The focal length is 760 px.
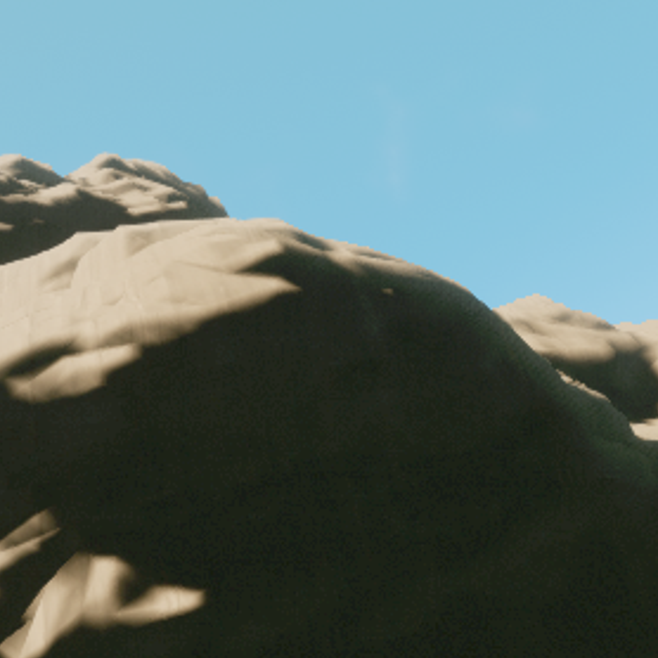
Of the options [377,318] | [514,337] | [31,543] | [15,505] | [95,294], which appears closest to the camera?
[31,543]

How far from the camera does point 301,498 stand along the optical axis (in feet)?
91.4

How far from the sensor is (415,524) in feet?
97.7

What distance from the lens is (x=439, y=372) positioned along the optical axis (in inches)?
1393

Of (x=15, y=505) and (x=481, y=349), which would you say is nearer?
(x=15, y=505)

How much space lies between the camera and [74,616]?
905 inches

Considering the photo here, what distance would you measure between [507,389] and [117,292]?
18455mm

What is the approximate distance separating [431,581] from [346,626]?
16.1 feet

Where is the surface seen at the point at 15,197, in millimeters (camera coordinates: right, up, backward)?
(-20138, 7910, -55410)

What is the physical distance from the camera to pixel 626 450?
122ft

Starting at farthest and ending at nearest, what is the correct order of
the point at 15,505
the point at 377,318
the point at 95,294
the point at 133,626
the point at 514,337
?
1. the point at 514,337
2. the point at 377,318
3. the point at 95,294
4. the point at 15,505
5. the point at 133,626

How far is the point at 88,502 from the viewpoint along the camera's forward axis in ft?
83.8

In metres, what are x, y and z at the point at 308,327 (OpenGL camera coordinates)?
(-0.69, -0.17, -32.51)

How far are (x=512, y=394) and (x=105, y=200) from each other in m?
35.7

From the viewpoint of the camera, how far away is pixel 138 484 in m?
26.3

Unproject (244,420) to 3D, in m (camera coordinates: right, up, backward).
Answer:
(-3.12, -3.67, -29.64)

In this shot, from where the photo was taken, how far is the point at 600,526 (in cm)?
3484

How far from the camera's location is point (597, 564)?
33.1m

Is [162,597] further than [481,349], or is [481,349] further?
[481,349]

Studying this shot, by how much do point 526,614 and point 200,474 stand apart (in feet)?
48.8

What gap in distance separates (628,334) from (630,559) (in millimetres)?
43131

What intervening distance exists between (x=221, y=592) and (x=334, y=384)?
11.3m

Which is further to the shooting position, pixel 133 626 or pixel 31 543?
pixel 31 543
